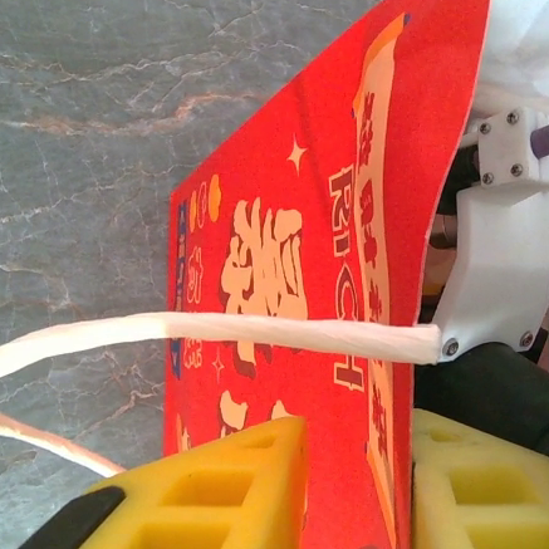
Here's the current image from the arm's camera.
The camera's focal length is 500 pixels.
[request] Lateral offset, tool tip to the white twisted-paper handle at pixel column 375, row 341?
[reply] Right by 0.003m.
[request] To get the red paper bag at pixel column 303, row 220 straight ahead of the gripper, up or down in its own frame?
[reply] Up.
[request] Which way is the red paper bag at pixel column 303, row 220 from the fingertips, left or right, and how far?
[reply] Left by 0.014m.
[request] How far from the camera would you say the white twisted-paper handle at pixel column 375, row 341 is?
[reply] About 0.077m.
